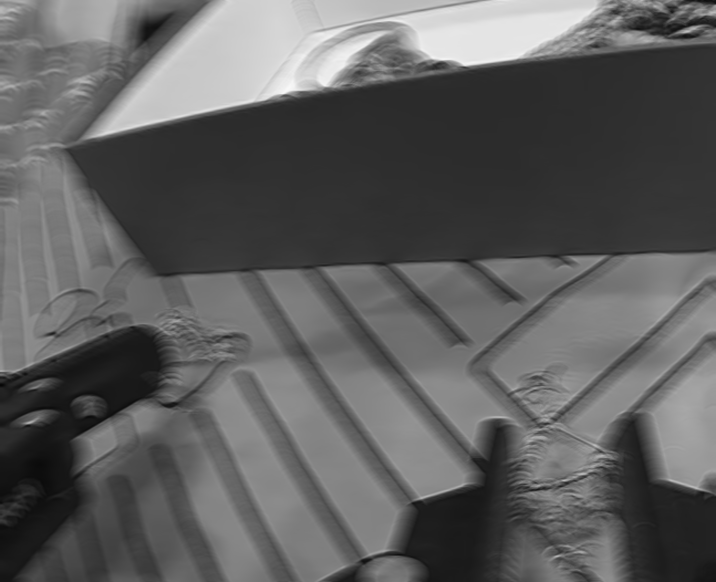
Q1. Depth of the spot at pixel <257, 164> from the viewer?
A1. about 7.8 in

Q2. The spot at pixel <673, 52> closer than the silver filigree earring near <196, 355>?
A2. yes

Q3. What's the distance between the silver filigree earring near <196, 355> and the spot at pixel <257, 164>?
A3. about 2.7 in

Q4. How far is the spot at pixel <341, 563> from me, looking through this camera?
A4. about 6.2 in

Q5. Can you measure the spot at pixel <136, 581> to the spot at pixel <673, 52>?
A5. about 7.7 in

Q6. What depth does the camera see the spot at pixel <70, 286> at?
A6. about 11.6 in

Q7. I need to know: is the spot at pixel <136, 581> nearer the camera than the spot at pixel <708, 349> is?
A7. no

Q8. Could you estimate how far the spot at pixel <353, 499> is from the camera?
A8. about 6.6 in

